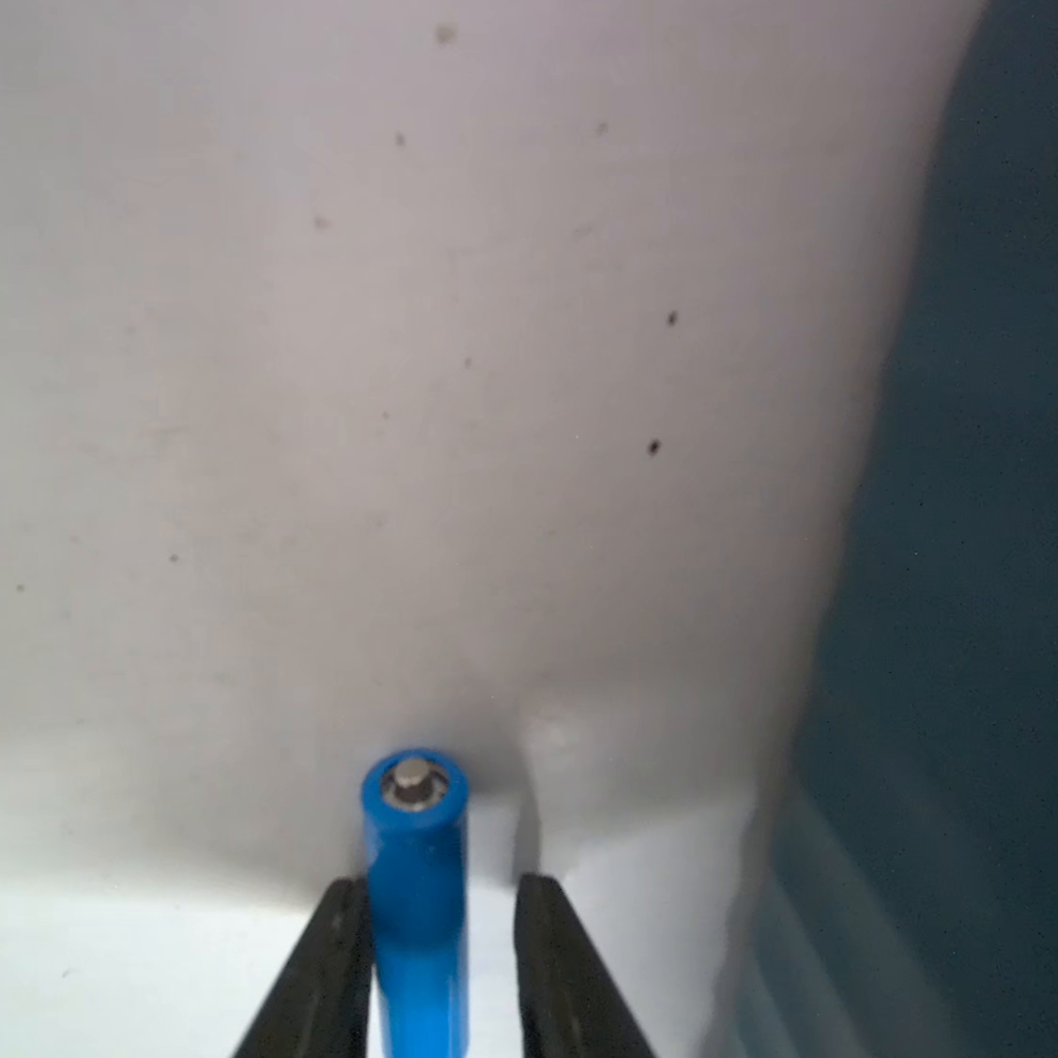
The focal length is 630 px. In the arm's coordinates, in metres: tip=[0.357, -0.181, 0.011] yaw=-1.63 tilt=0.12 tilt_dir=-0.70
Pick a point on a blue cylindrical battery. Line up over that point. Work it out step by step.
Blue cylindrical battery: at (412, 799)
Spot straight below the gripper: (452, 907)
Offset right in the picture ≈ -0.005 m
Offset up in the picture ≈ 0.025 m
Picture right, in the arm's axes = (cos(yaw), sin(yaw)) = (cos(-1.63), sin(-1.63)) = (-0.059, -0.998)
Picture up, in the arm's axes = (-sin(yaw), cos(yaw)) = (0.998, -0.059)
Move = offset right · picture right + offset up · picture up = -0.005 · (-0.059, -0.998) + 0.025 · (0.998, -0.059) = (0.025, 0.004) m
Target = tip + move = (0.357, -0.181) + (0.025, 0.004) = (0.382, -0.177) m
Length of the move = √(0.025² + 0.004²) = 0.025 m
Lined up already (within 0.02 m)? 0.025 ≥ 0.02, so no
